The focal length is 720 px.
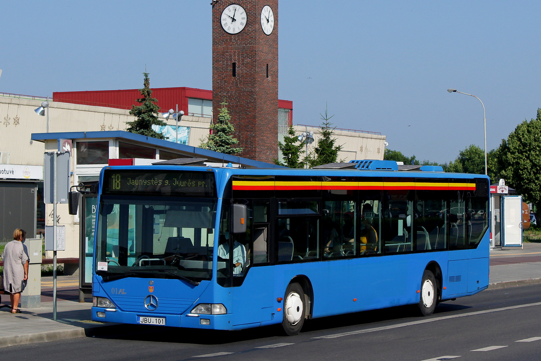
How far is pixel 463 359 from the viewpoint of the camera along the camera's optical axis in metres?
8.77

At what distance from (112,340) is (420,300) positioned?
591cm

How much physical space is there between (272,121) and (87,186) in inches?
1147

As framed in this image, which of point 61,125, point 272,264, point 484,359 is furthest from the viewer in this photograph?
point 61,125

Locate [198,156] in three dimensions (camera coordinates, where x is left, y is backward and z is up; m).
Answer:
(2.28, -22.72, 0.76)

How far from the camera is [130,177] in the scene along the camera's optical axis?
1040 cm

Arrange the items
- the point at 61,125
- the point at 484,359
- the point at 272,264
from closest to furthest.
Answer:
1. the point at 484,359
2. the point at 272,264
3. the point at 61,125

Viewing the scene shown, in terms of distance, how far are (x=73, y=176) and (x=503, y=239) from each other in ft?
73.9

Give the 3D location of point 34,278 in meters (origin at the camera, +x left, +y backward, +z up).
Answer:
(4.36, -13.34, -1.81)

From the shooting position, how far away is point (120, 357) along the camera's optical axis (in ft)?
30.0

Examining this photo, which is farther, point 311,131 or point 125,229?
point 311,131

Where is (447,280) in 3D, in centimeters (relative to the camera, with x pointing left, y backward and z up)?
(-348, -1419, -196)

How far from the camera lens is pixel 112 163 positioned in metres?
15.1

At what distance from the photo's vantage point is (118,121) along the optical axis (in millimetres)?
51719

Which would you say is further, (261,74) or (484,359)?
(261,74)

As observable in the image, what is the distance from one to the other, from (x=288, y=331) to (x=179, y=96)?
198ft

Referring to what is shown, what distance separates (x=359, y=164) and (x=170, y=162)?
4.40m

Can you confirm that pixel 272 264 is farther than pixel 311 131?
No

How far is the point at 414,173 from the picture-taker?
13.6 m

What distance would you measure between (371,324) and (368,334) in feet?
4.83

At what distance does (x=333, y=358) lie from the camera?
8.97 m

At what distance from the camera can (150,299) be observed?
9.98 meters

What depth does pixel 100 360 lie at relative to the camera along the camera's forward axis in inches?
352
